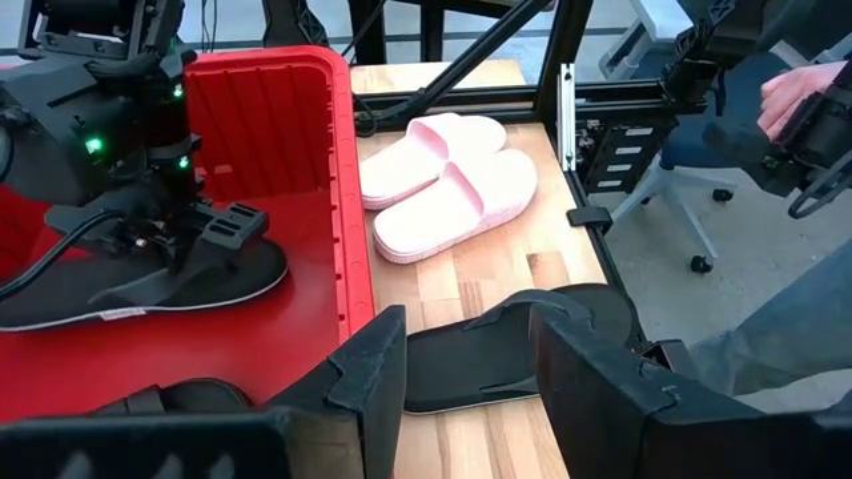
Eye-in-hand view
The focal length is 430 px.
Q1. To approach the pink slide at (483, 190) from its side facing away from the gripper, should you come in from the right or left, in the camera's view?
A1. Right

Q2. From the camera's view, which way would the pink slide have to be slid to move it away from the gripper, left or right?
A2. Right

